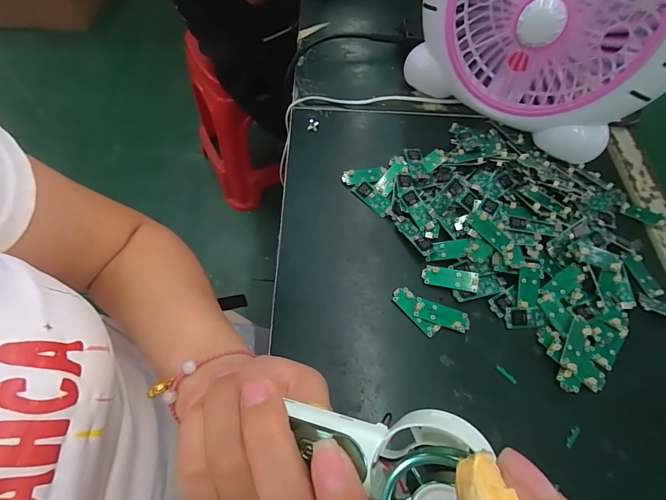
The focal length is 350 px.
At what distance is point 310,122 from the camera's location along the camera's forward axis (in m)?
0.419

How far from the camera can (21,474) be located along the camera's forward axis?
0.137 m

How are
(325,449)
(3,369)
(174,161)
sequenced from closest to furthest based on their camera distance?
(325,449) < (3,369) < (174,161)

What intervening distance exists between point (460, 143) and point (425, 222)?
0.111m

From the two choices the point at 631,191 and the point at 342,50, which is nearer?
the point at 631,191

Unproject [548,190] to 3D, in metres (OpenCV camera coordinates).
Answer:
(0.224, -0.062, 0.360)

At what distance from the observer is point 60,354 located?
0.162m

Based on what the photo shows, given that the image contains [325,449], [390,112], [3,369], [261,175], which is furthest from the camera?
[261,175]

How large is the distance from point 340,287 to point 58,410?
22.4 cm

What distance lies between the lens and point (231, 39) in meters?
0.754

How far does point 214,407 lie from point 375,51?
50.6cm

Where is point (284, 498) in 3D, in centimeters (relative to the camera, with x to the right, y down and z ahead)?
(-1.6, 8.0, 11.2)

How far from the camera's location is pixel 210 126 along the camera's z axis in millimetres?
1118

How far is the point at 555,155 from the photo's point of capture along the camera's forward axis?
15.97 inches

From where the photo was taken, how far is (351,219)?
0.369 meters

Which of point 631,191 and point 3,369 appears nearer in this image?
point 3,369

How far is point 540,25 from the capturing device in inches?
12.09

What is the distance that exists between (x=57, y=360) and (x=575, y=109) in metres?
0.462

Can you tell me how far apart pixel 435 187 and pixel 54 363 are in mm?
335

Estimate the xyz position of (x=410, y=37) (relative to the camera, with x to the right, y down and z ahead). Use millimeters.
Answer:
(103, -285, 465)

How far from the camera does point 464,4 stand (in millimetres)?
392

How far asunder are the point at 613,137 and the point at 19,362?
23.05 inches

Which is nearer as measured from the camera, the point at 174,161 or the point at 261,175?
the point at 261,175
